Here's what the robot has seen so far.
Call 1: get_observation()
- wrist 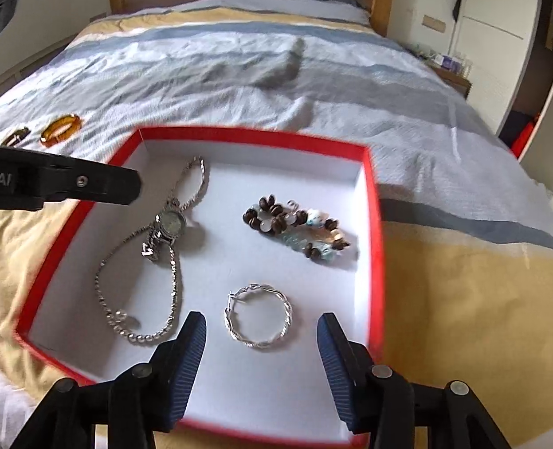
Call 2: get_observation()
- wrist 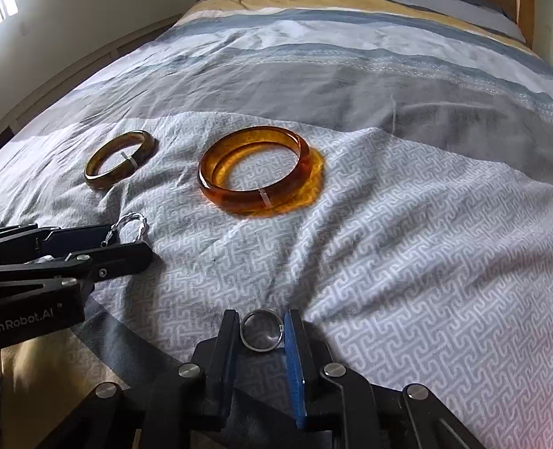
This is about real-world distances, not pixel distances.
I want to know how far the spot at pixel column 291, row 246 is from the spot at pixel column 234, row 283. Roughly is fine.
3 cm
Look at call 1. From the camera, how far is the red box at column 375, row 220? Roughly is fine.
16 cm
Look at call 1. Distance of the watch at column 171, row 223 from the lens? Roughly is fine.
19 cm
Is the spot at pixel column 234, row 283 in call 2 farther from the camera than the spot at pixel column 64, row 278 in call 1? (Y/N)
N
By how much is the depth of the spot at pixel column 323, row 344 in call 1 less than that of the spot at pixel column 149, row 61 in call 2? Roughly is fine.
44 cm
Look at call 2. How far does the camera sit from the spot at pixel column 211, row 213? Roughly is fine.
16 cm
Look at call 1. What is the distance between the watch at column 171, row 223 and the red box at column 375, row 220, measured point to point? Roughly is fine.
14 cm
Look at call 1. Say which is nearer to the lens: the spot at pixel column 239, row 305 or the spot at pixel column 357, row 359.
the spot at pixel column 357, row 359
